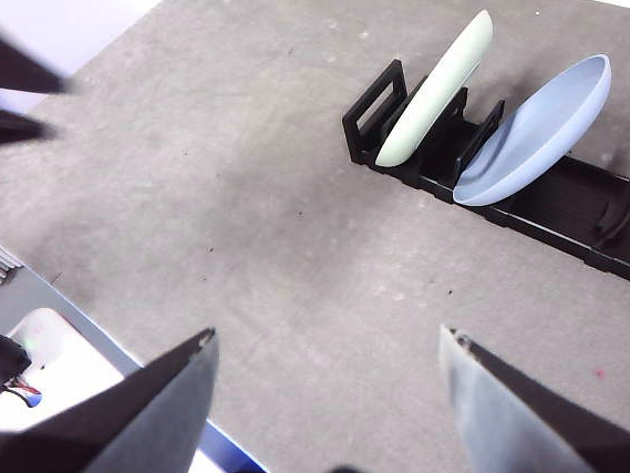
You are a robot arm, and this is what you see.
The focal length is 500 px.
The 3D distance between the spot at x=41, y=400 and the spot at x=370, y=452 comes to 375 millimeters.
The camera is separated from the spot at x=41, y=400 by 576 millimeters.
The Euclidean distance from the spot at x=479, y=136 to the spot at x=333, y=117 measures 235 millimeters.
